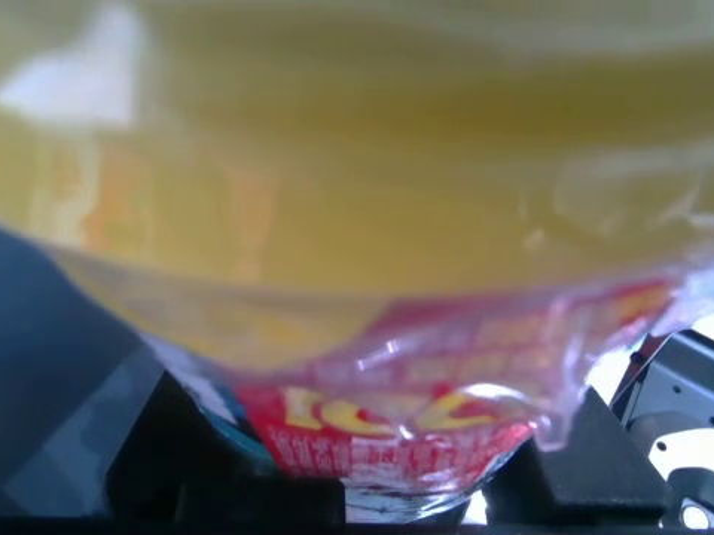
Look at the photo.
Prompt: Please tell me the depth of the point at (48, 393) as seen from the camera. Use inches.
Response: 8.6 inches

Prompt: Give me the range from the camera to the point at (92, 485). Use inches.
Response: 7.8 inches

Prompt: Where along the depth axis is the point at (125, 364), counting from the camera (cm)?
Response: 22.4 centimetres

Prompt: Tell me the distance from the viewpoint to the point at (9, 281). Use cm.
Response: 24.3 centimetres

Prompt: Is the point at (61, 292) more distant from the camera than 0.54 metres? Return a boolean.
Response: false

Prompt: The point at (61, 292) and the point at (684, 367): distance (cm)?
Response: 42.4 centimetres

